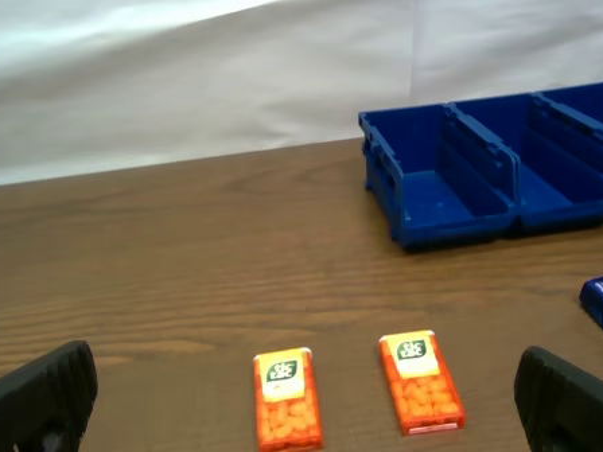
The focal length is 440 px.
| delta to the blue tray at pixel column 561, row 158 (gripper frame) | 24.3 cm right, 7.3 cm down, 35.8 cm forward |
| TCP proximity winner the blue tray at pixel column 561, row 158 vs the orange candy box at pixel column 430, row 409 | orange candy box |
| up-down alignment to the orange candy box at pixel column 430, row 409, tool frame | 14.1 cm down |
